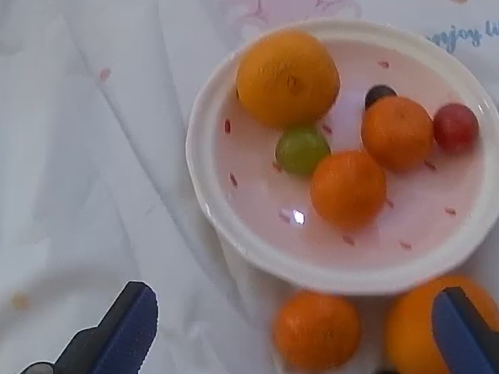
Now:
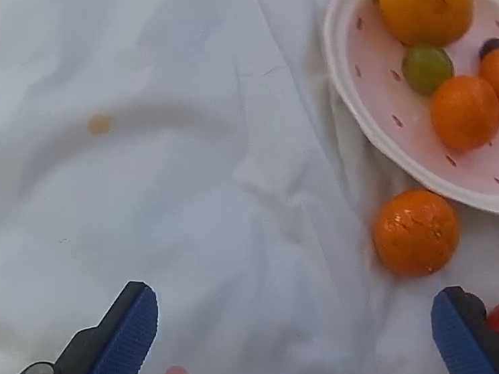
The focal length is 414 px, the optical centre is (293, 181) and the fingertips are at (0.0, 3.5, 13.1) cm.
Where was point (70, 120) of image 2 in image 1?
out of view
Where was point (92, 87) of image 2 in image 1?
[6, 270]
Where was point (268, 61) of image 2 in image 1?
[145, 201]
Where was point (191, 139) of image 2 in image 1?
[93, 296]
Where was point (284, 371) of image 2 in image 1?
out of view
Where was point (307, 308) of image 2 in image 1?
out of view
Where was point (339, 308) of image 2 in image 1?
out of view
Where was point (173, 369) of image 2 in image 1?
out of view
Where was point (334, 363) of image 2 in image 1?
out of view
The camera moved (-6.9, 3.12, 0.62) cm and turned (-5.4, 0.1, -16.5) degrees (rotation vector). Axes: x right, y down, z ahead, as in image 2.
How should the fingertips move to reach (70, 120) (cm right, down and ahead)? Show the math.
Same point in image 1: out of view, so can't triangulate
Depth ~ 18.2 cm
Right of the camera ~ -11.0 cm
Down from the camera ~ -3.0 cm
From the fingertips = (right, down, depth) - fingertips = (-11.0, -3.0, 18.2) - (0.0, 3.5, 13.1) = (-11.0, -6.5, 5.1) cm
Between the fingers? no
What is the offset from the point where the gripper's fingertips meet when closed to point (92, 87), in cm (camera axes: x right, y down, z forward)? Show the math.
Same point in image 1: (6, 270)
Lens distortion: too large to triangulate
Depth ~ 19.0 cm
Right of the camera ~ -10.3 cm
Down from the camera ~ -4.8 cm
From the fingertips = (right, down, depth) - fingertips = (-10.3, -4.8, 19.0) - (0.0, 3.5, 13.1) = (-10.3, -8.3, 5.9) cm
Between the fingers? no
